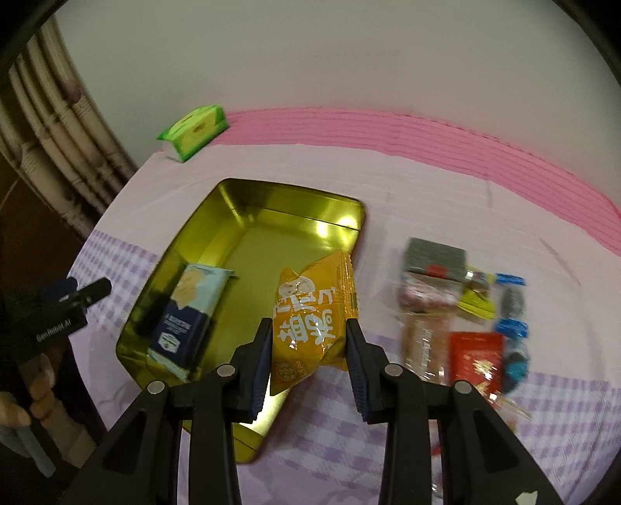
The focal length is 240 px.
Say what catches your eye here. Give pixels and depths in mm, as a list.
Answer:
- gold tin box [272, 202]: 268 mm
- orange snack bag [311, 319]: 106 mm

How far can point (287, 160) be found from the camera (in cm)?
33.5

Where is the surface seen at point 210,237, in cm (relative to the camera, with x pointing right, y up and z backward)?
(-11.9, 3.3, -27.1)

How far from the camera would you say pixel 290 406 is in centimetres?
17.6

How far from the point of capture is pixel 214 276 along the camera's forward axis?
0.759 ft

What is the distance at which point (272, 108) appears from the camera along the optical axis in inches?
17.69

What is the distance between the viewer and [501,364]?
0.471ft

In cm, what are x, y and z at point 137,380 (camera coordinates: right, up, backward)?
(-15.6, -10.5, -15.7)

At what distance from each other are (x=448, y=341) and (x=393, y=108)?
1.323 ft

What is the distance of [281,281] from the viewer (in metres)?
0.123

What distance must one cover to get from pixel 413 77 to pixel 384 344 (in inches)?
16.45

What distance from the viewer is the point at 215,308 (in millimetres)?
231

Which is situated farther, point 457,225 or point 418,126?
point 418,126

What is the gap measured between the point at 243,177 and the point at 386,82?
30.5 cm

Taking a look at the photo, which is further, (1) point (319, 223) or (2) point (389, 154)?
(2) point (389, 154)

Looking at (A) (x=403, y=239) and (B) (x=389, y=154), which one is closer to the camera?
(A) (x=403, y=239)

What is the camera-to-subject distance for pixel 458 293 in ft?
0.545

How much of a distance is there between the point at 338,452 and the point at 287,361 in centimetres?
12.4
